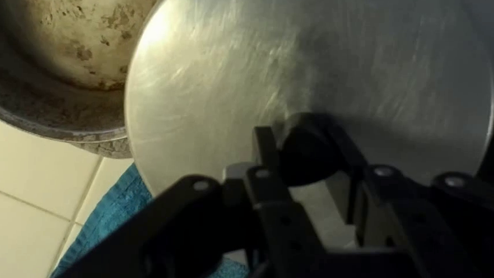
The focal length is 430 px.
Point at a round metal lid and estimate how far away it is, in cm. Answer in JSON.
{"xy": [310, 21], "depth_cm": 15.4}
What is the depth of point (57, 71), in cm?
28.7
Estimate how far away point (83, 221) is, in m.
0.351
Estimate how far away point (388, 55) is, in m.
0.157
